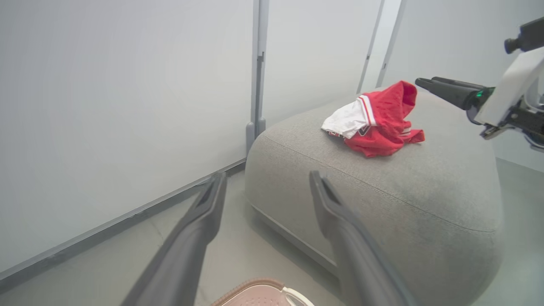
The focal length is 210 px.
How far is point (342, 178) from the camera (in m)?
0.408
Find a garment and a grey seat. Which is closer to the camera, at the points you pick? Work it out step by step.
Garment: at (386, 132), depth: about 39.3 cm
Grey seat: at (420, 194), depth: about 35.0 cm
Compare the depths: 35.0 < 39.3
Closer to the camera: grey seat
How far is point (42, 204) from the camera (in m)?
0.443
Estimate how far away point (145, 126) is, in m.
0.555
